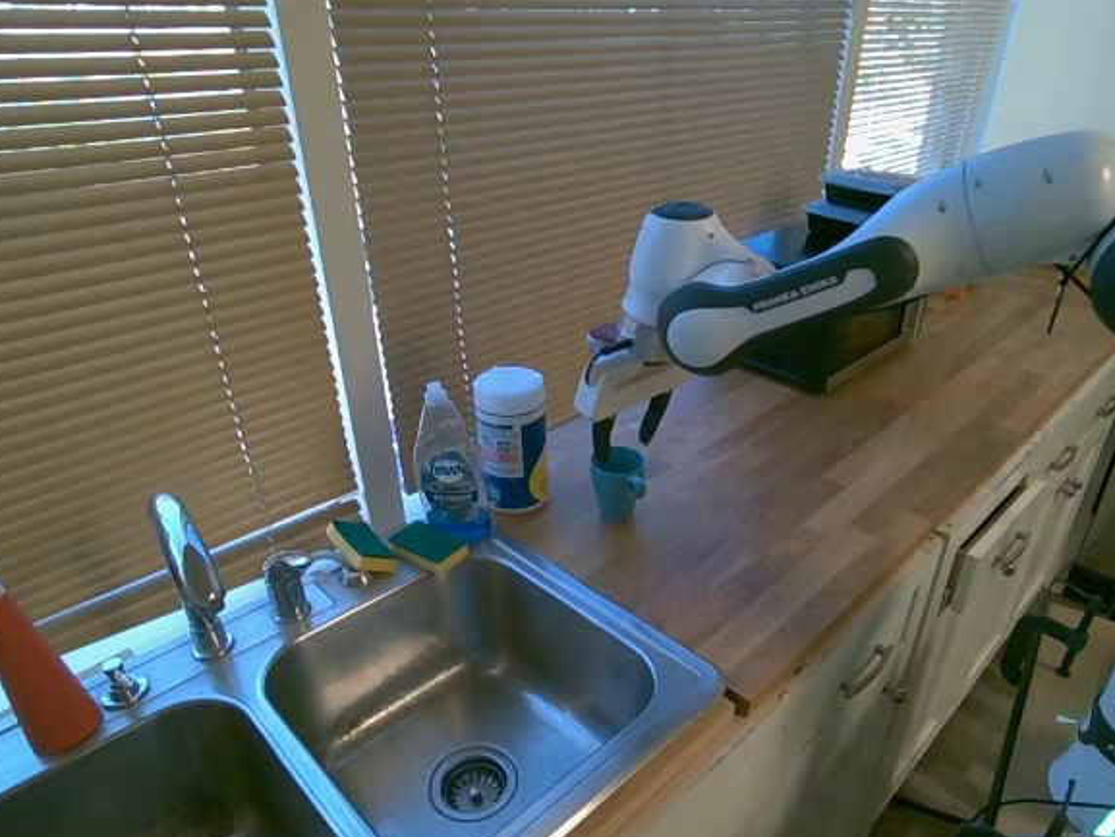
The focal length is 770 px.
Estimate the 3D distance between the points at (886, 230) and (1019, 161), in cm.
11.4
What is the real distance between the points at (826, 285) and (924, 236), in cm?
9.1
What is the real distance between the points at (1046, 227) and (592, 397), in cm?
48.4
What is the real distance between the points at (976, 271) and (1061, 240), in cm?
6.8
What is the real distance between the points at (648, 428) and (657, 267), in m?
0.279
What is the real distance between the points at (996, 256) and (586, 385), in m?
0.446
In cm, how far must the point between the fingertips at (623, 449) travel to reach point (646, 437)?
4.0
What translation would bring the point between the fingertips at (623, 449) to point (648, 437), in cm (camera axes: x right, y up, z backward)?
3.6, 1.7, -1.1
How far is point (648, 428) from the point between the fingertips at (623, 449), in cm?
4.7
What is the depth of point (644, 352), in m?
0.928
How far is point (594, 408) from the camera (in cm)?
94.0
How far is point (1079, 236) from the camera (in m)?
0.650
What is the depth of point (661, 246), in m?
0.848
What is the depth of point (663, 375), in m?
1.003
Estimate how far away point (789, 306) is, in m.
0.738
